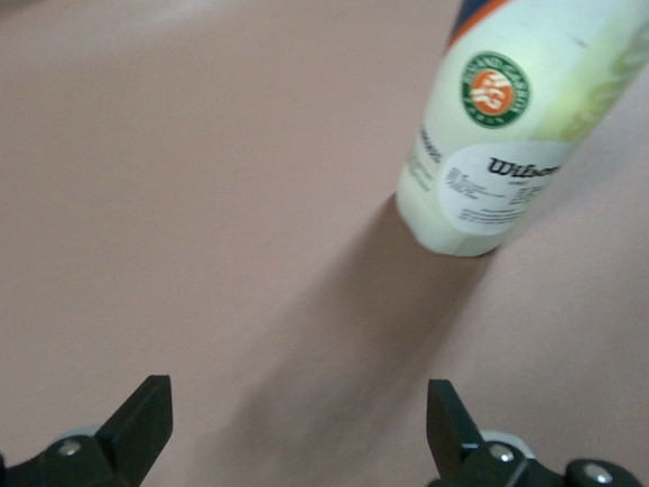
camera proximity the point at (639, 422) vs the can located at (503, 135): the can located at (503, 135)
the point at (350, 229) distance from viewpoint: 270 mm
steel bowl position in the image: not in the image
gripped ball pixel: no gripped ball in this image
